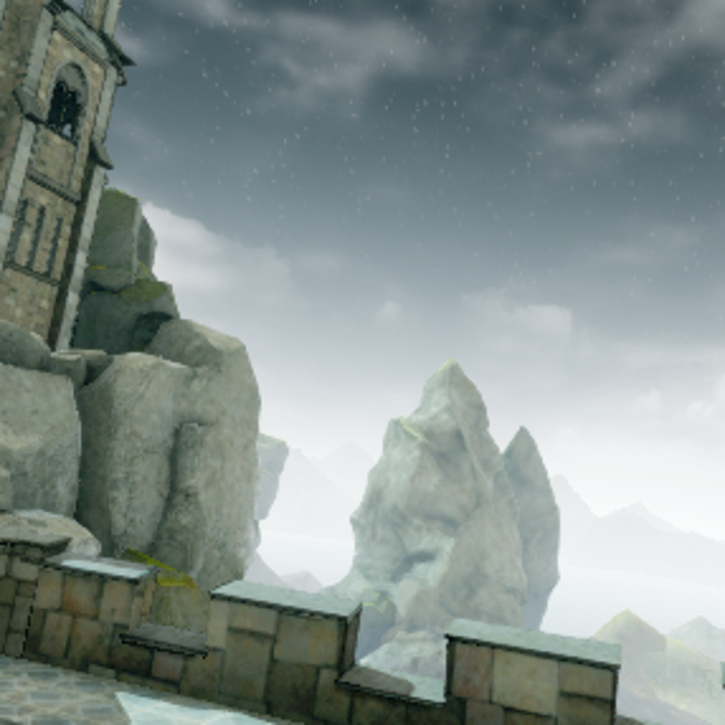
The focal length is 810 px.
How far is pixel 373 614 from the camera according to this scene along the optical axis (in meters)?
68.3

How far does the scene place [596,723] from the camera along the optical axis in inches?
439

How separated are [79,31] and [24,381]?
1485 cm

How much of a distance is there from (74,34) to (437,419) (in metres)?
54.9

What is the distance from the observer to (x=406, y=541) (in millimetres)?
75685

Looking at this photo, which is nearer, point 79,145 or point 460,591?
point 79,145

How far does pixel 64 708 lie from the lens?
1174cm

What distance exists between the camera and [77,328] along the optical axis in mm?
34043

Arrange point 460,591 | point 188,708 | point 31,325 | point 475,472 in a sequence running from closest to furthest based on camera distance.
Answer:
point 188,708 < point 31,325 < point 460,591 < point 475,472

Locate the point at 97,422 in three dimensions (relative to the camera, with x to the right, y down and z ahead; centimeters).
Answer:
(-900, 187, 2792)

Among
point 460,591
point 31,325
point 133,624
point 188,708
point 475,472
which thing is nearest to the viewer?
point 188,708

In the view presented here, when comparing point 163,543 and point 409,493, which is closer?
point 163,543

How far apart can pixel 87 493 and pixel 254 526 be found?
30.4 ft

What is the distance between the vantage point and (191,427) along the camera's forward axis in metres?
30.2

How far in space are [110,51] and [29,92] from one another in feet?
17.5

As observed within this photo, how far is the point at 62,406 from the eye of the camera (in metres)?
26.1

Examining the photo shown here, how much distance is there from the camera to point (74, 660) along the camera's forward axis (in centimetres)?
1387

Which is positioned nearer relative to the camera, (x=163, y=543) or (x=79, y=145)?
(x=163, y=543)

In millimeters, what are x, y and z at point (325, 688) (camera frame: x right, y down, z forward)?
(-540, 4632, 12408)

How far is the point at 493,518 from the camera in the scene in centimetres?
7572

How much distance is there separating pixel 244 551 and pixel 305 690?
2041cm

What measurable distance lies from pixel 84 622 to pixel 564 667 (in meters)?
7.70

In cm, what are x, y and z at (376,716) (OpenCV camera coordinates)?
(19, 489, 1210)
